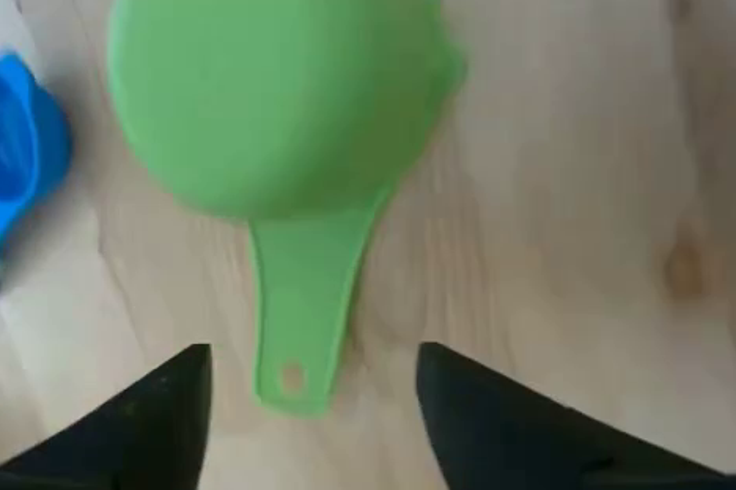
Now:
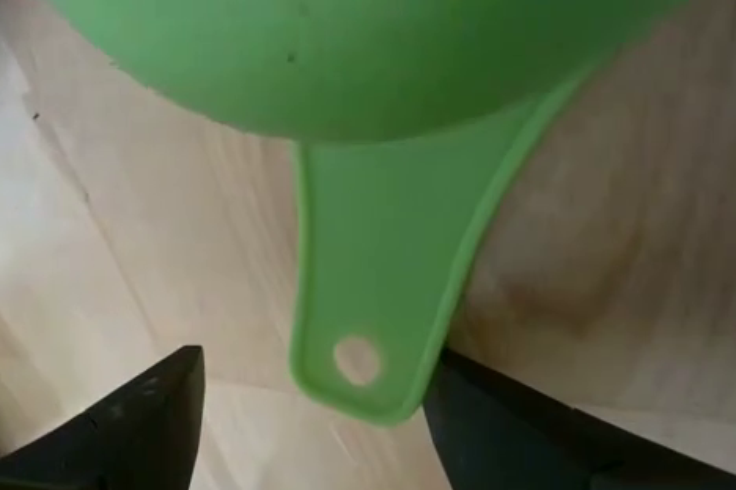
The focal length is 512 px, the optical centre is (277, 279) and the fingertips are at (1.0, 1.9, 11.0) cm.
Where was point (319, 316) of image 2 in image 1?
[269, 355]
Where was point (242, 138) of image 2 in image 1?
[226, 248]
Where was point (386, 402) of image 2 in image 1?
[310, 402]
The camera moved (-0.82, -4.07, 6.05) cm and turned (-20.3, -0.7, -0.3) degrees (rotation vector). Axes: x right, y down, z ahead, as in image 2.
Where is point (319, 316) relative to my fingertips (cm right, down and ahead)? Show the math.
In image 1: (269, 355)
Lens distortion: small
With the camera's turn undone = (269, 355) rotated by (20.3, 0.7, 0.3) degrees = (275, 171)
Disparity in y = 171 - 316 = -145 px
Pixels from centre = 171 - 279 = -108 px
Depth = (focal length · move down - pixels from centre · move ahead) / disparity = (512 · (-4.07) - (-108) · 6.05) / (-145) = (-2083.84 - (-653.4)) / (-145) = -1430.44 / (-145) = 9.9 cm
Right of the camera = (x - centre x) · depth / focal length = (319 - 277) · 9.9 / 512 = 0.8 cm
Down from the camera = (y - centre y) · depth / focal length = (316 - 279) · 9.9 / 512 = 0.7 cm
From the fingertips = (right, down, depth) - fingertips = (0.8, 0.7, 9.9) - (1.0, 1.9, 11.0) = (-0.2, -1.2, -1.1) cm
Would the fingertips close on that exact spot? maybe
